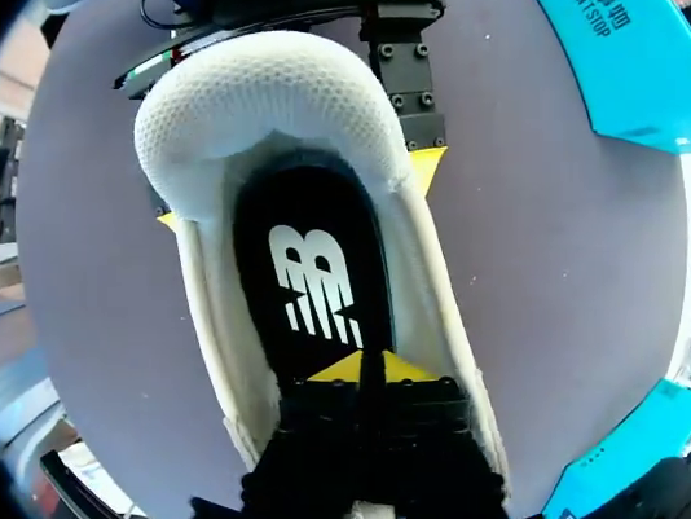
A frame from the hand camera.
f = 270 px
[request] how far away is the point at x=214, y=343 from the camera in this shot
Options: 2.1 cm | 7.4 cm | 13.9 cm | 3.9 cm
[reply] 7.4 cm
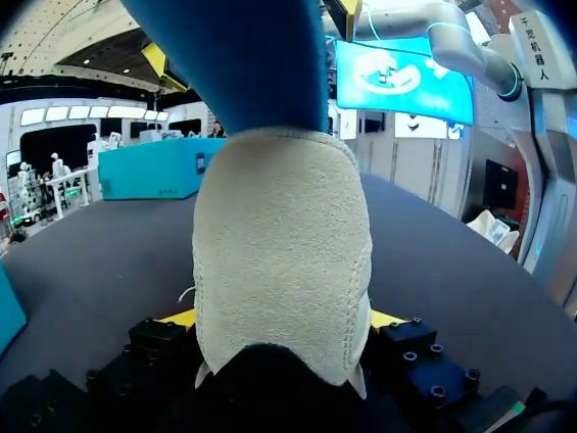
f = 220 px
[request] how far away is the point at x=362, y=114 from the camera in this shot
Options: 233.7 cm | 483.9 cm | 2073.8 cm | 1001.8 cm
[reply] 483.9 cm
